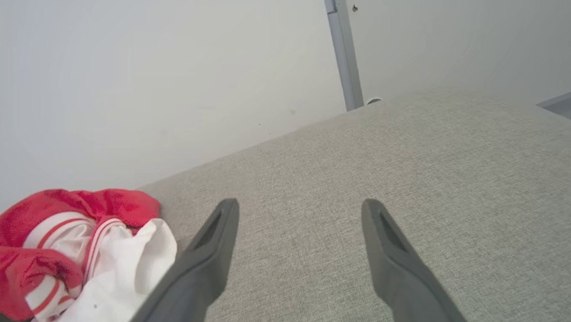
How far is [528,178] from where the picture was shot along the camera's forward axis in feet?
0.73

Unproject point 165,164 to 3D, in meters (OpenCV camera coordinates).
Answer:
(-0.210, 0.006, 0.555)

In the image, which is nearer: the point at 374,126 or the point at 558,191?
the point at 558,191

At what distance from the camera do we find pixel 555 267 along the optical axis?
0.17 m

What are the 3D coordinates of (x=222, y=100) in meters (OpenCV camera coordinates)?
(-0.106, -0.101, 0.530)

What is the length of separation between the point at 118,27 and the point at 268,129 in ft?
0.91

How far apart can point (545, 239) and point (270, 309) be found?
17.1cm

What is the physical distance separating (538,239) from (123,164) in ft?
1.82

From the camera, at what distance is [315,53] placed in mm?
532

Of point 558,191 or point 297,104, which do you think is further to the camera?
point 297,104

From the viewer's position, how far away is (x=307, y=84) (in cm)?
55.2

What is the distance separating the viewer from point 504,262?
17.8 cm

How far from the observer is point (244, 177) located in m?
0.32

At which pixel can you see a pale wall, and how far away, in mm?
[80, 51], 451 mm

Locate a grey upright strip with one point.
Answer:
[338,20]

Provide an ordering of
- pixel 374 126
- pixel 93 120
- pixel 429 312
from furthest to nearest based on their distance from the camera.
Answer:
1. pixel 93 120
2. pixel 374 126
3. pixel 429 312

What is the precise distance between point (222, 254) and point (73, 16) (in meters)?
0.49

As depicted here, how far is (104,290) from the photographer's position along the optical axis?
0.21m

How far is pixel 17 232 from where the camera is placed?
0.25 m
